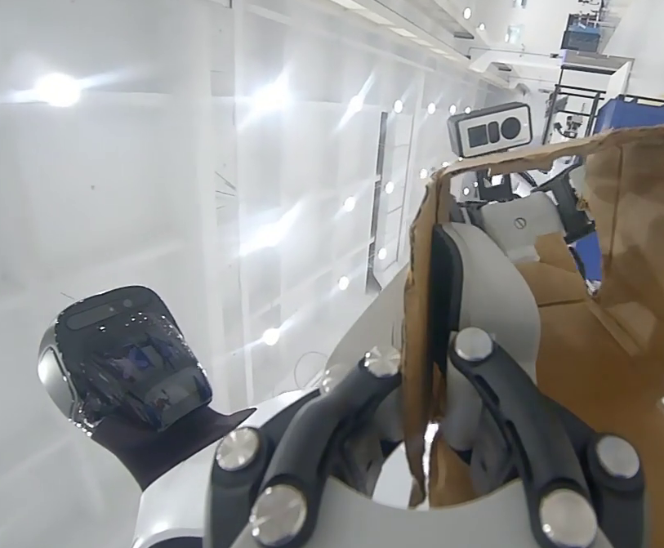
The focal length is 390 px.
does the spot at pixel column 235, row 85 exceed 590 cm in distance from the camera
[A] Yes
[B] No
[B]
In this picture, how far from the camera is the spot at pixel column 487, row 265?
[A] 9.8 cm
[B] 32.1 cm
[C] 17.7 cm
[A]
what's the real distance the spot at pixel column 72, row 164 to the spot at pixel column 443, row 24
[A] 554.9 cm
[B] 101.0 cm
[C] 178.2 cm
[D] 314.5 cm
[A]
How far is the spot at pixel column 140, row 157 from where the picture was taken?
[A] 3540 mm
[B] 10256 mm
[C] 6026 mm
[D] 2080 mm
[A]
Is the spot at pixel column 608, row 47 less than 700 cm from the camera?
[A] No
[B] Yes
[B]
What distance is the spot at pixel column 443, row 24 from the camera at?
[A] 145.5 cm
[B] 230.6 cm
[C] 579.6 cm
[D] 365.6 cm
[C]
